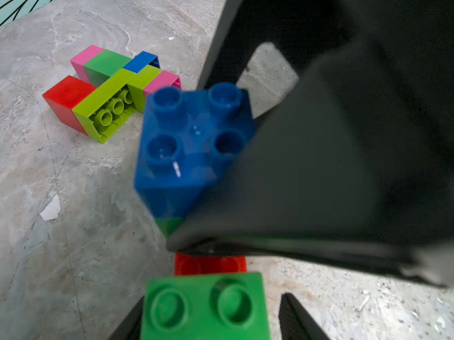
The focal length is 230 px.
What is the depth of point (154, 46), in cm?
30.4
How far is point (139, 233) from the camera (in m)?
0.168
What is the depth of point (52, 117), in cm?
23.8
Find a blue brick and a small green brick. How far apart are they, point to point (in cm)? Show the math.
Blue brick: pixel (198, 126), depth ≈ 6.2 cm
Small green brick: pixel (150, 71), depth ≈ 22.2 cm
Gap across the image ≈ 9.9 cm
Depth gap = 22.2 − 6.2 = 16.0 cm
Straight-line distance = √(gap across the image² + depth gap²) = √(9.9² + 16.0²) = 18.8 cm
